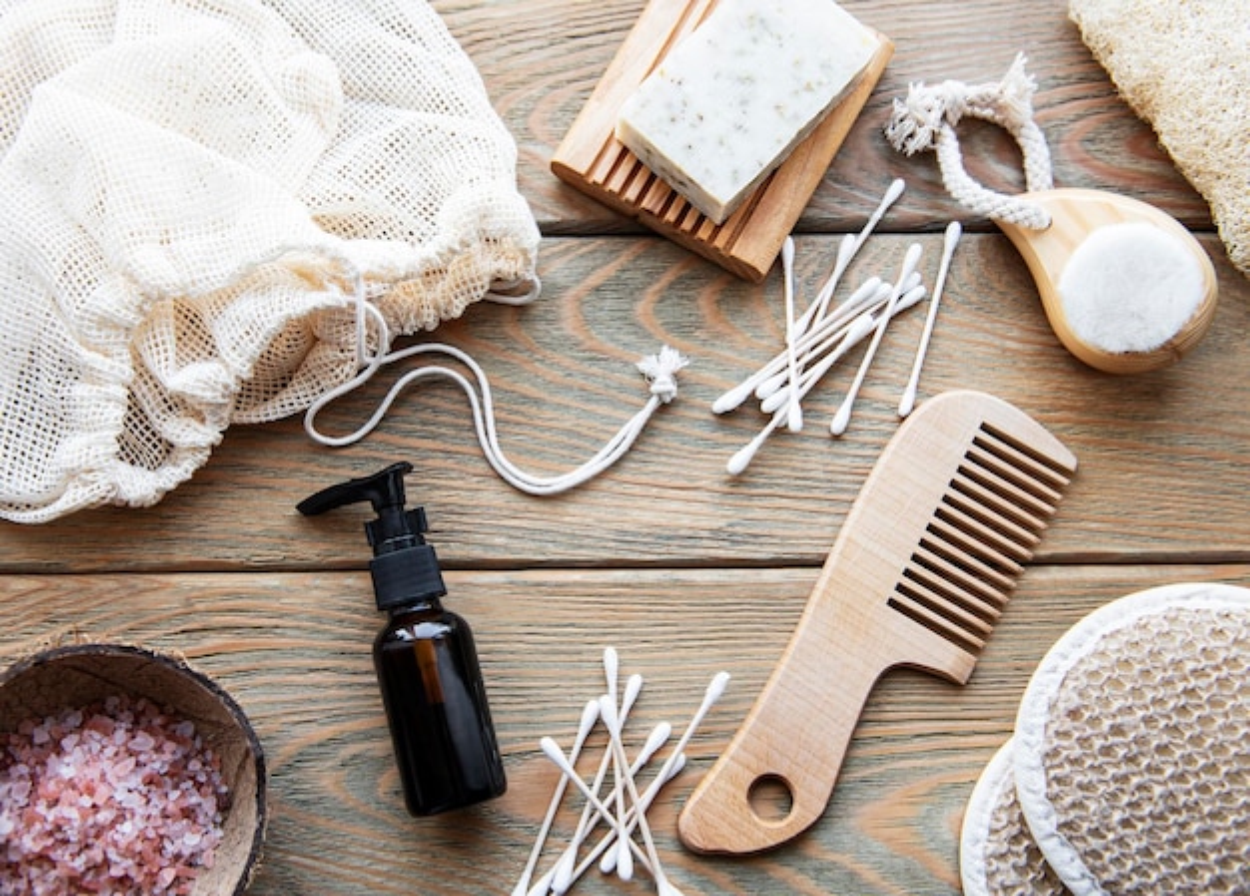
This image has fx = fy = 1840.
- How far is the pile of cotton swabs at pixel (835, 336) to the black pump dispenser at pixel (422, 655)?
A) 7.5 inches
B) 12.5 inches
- A
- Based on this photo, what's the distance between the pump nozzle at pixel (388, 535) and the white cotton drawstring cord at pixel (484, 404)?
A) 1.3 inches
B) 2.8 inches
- B
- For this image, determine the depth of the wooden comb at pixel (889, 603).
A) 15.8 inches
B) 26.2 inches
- B
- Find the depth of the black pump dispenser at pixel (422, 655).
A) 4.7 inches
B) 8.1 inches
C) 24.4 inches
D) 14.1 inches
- C
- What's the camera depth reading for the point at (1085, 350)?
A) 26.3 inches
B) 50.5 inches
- A
